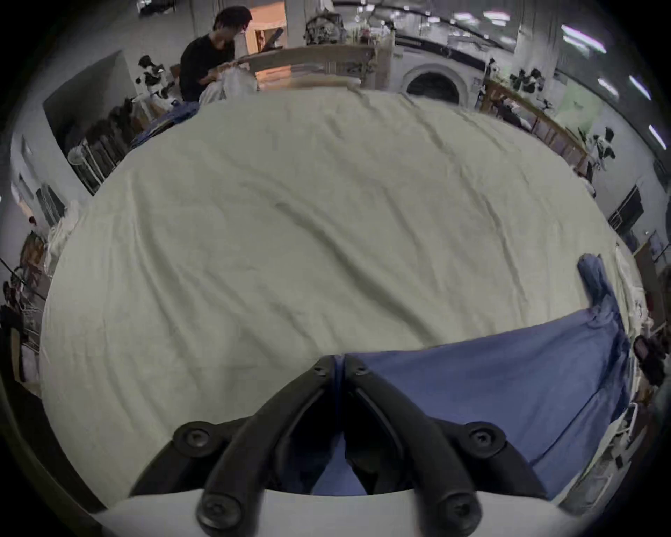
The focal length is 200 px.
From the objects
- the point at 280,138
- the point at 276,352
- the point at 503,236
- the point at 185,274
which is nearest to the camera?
the point at 276,352

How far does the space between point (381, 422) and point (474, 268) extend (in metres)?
0.175

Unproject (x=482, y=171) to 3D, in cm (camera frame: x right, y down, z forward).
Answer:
(24.9, -16.7, 25.3)

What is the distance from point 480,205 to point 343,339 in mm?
244

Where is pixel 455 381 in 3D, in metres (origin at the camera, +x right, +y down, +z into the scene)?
(0.095, 0.089, 0.122)

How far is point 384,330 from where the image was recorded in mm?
146

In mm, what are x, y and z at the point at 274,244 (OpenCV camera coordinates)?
(-56, -23, 176)

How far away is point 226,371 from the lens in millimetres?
127

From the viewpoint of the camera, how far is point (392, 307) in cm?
15.3

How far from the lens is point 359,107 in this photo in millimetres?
356

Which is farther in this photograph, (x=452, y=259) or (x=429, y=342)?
(x=452, y=259)

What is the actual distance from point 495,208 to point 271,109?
0.504m

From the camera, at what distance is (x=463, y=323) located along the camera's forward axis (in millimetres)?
148

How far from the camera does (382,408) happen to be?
6.7 centimetres

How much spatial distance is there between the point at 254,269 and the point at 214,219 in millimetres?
89

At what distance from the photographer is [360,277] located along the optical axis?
0.538ft

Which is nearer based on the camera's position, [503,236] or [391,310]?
[391,310]

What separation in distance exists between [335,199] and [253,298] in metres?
0.130

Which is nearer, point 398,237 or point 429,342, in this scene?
point 429,342

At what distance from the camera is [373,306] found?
15.4 cm

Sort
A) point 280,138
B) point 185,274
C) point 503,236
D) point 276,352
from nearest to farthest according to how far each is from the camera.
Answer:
point 276,352
point 185,274
point 503,236
point 280,138

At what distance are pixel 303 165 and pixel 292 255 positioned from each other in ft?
0.451

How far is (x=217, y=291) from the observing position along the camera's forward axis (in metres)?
0.155
